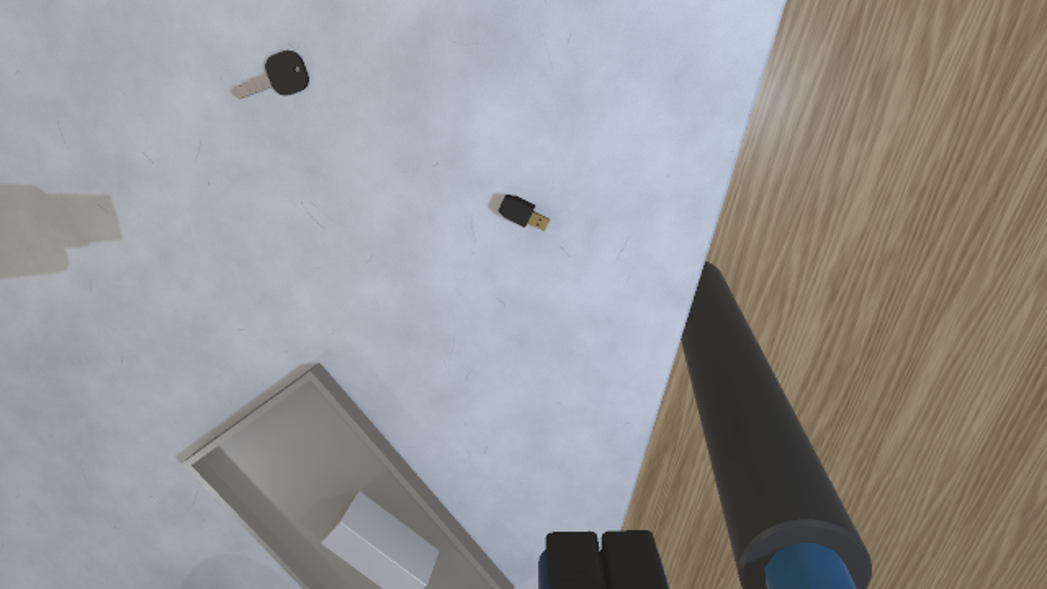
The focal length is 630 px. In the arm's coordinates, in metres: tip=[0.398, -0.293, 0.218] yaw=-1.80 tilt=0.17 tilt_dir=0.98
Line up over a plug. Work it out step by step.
Plug: pixel (522, 213)
Where the gripper would land: (609, 222)
Error right in the picture ≈ -0.054 m
Error up in the picture ≈ 0.008 m
Picture right, in the arm's axes = (cos(yaw), sin(yaw)) = (cos(-1.80), sin(-1.80)) = (-0.227, -0.974)
Picture up, in the arm's axes = (-sin(yaw), cos(yaw)) = (0.974, -0.227)
Move = error right × picture right + error up × picture up = -0.054 × (-0.227, -0.974) + 0.008 × (0.974, -0.227) = (0.020, 0.051) m
New position = tip + move = (0.398, -0.293) + (0.020, 0.051) = (0.418, -0.242) m
Distance to move = √(0.020² + 0.051²) = 0.055 m
Already lined up (within 0.02 m)? 0.055 ≥ 0.02, so no
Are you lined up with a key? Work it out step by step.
Key: pixel (277, 76)
Where the gripper would land: (609, 222)
Error right in the picture ≈ -0.210 m
Error up in the picture ≈ 0.091 m
Picture right, in the arm's axes = (cos(yaw), sin(yaw)) = (cos(-1.80), sin(-1.80)) = (-0.227, -0.974)
Picture up, in the arm's axes = (-sin(yaw), cos(yaw)) = (0.974, -0.227)
Move = error right × picture right + error up × picture up = -0.210 × (-0.227, -0.974) + 0.091 × (0.974, -0.227) = (0.136, 0.184) m
New position = tip + move = (0.398, -0.293) + (0.136, 0.184) = (0.534, -0.109) m
Distance to move = √(0.136² + 0.184²) = 0.229 m
Lined up (within 0.02 m)? 0.229 ≥ 0.02, so no
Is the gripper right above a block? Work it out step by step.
Block: pixel (380, 545)
Where the gripper would land: (609, 222)
Error right in the picture ≈ -0.161 m
Error up in the picture ≈ -0.240 m
Picture right, in the arm's axes = (cos(yaw), sin(yaw)) = (cos(-1.80), sin(-1.80)) = (-0.227, -0.974)
Picture up, in the arm's axes = (-sin(yaw), cos(yaw)) = (0.974, -0.227)
Move = error right × picture right + error up × picture up = -0.161 × (-0.227, -0.974) + (-0.240) × (0.974, -0.227) = (-0.197, 0.211) m
New position = tip + move = (0.398, -0.293) + (-0.197, 0.211) = (0.201, -0.082) m
Distance to move = √((-0.197)² + 0.211²) = 0.289 m
Lined up (within 0.02 m)? 0.289 ≥ 0.02, so no
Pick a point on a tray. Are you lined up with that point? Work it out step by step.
Tray: pixel (316, 475)
Where the gripper would land: (609, 222)
Error right in the picture ≈ -0.222 m
Error up in the picture ≈ -0.206 m
Picture right, in the arm's axes = (cos(yaw), sin(yaw)) = (cos(-1.80), sin(-1.80)) = (-0.227, -0.974)
Picture up, in the arm's axes = (-sin(yaw), cos(yaw)) = (0.974, -0.227)
Move = error right × picture right + error up × picture up = -0.222 × (-0.227, -0.974) + (-0.206) × (0.974, -0.227) = (-0.150, 0.263) m
New position = tip + move = (0.398, -0.293) + (-0.150, 0.263) = (0.248, -0.030) m
Distance to move = √((-0.150)² + 0.263²) = 0.303 m
Lined up (within 0.02 m)? 0.303 ≥ 0.02, so no
